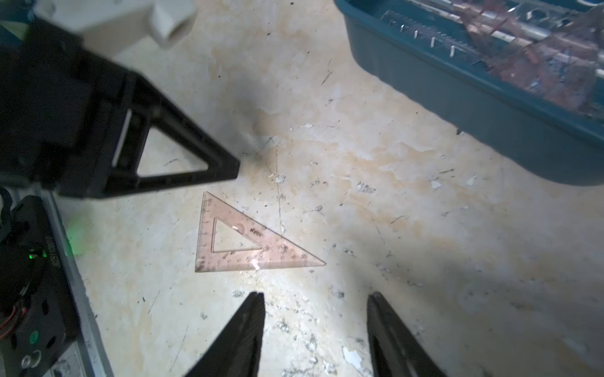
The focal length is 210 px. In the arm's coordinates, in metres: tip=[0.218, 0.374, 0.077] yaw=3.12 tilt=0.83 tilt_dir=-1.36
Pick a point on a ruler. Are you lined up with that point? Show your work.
Ruler: pixel (271, 252)
Spot straight below the gripper: (333, 288)
Gap right in the image ≈ -0.052 m
Gap up in the image ≈ 0.024 m
Image right, in the arm's axes = (cos(yaw), sin(yaw)) = (cos(3.12), sin(3.12)) = (-1.000, 0.022)
Image up, in the arm's axes = (-sin(yaw), cos(yaw)) = (-0.022, -1.000)
Move = gap right · image right + gap up · image up = -0.052 · (-1.000, 0.022) + 0.024 · (-0.022, -1.000) = (0.051, -0.025) m
Goal = tip + move = (0.218, 0.374) + (0.051, -0.025) = (0.269, 0.349) m
Length of the move = √(0.051² + (-0.025)²) = 0.057 m
Lined up (within 0.02 m)? 0.057 ≥ 0.02, so no
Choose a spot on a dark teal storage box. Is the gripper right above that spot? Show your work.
Dark teal storage box: pixel (550, 139)
Spot straight below the gripper: (333, 288)
Gap right in the image ≈ 0.128 m
Gap up in the image ≈ 0.077 m
Image right, in the arm's axes = (cos(yaw), sin(yaw)) = (cos(3.12), sin(3.12)) = (-1.000, 0.022)
Image up, in the arm's axes = (-sin(yaw), cos(yaw)) = (-0.022, -1.000)
Move = gap right · image right + gap up · image up = 0.128 · (-1.000, 0.022) + 0.077 · (-0.022, -1.000) = (-0.130, -0.074) m
Goal = tip + move = (0.218, 0.374) + (-0.130, -0.074) = (0.088, 0.300) m
Length of the move = √((-0.130)² + (-0.074)²) = 0.150 m
Lined up (within 0.02 m)? 0.150 ≥ 0.02, so no
